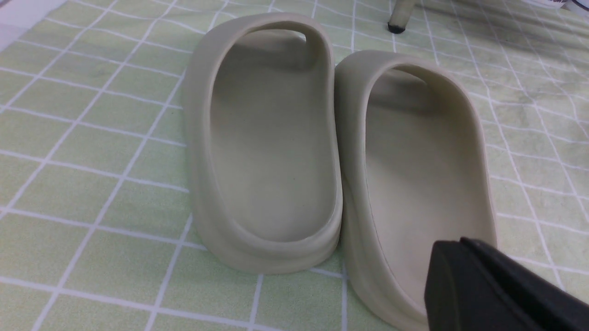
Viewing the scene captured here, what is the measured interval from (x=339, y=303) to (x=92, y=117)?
210 millimetres

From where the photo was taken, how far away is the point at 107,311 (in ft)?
0.66

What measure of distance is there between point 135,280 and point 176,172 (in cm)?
8.0

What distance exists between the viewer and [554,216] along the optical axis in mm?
313

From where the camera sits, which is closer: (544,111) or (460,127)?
(460,127)

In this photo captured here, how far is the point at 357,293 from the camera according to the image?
0.749ft

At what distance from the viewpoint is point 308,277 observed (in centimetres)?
23.6

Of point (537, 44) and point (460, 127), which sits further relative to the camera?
point (537, 44)

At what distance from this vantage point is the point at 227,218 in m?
0.21

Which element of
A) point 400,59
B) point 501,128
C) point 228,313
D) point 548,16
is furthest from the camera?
point 548,16

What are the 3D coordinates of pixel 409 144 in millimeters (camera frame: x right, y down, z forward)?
(84, -20, 310)

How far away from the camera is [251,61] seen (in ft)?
1.14

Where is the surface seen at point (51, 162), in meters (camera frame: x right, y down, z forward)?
(-0.152, -0.005, 0.258)

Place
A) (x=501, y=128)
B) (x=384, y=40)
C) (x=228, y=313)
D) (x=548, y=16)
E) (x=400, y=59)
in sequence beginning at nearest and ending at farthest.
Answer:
(x=228, y=313) → (x=400, y=59) → (x=501, y=128) → (x=384, y=40) → (x=548, y=16)

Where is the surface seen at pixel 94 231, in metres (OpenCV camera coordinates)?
(-0.112, 0.034, 0.231)

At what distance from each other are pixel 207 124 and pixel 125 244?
0.269 feet

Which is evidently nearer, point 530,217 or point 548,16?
point 530,217

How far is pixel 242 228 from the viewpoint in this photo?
211mm

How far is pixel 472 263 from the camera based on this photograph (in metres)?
0.10

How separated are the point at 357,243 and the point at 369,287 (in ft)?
0.08

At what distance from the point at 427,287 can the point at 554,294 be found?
0.113ft

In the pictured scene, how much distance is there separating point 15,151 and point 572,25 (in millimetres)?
734

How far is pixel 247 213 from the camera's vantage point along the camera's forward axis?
0.23m
